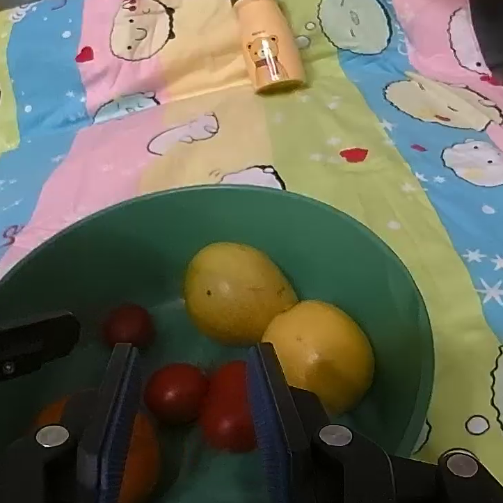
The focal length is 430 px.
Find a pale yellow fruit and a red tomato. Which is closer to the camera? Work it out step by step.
Pale yellow fruit: at (234, 288), depth ~ 21.5 cm
Red tomato: at (130, 322), depth ~ 24.6 cm
Compare the depths: 21.5 < 24.6
Closer: pale yellow fruit
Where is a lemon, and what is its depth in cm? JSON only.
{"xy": [323, 350], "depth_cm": 17.7}
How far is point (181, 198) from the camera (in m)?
0.245
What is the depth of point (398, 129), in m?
0.395
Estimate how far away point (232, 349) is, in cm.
23.9
